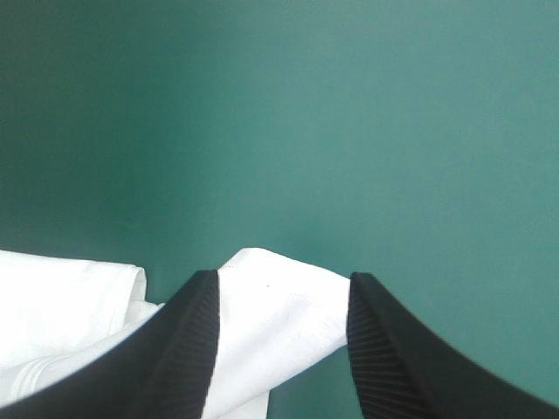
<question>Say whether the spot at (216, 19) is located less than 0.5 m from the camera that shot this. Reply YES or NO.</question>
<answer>YES</answer>
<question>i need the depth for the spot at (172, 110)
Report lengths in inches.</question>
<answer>Around 10.7 in.</answer>
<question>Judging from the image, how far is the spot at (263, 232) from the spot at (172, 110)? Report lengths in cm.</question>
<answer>That's roughly 9.6 cm.</answer>
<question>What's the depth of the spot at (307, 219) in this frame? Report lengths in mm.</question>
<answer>Close to 255 mm.</answer>
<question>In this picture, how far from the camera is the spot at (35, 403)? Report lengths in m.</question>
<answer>Estimated at 0.061 m.</answer>
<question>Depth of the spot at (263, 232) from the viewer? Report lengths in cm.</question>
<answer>25.7 cm from the camera.</answer>
